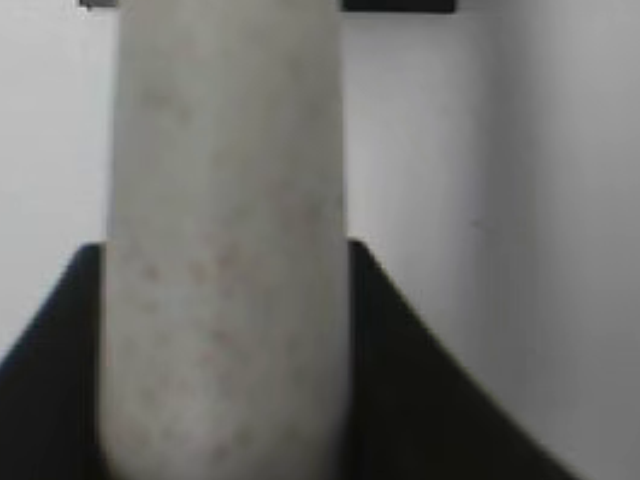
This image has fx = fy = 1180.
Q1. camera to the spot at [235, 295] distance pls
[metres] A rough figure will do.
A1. 0.09 metres.

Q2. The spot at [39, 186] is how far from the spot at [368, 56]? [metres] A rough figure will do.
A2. 0.08 metres.

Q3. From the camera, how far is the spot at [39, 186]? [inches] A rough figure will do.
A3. 10 inches.

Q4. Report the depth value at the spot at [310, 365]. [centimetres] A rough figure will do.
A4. 9 centimetres.

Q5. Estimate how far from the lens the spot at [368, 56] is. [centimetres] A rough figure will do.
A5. 25 centimetres.

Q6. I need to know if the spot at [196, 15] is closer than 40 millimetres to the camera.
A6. No.

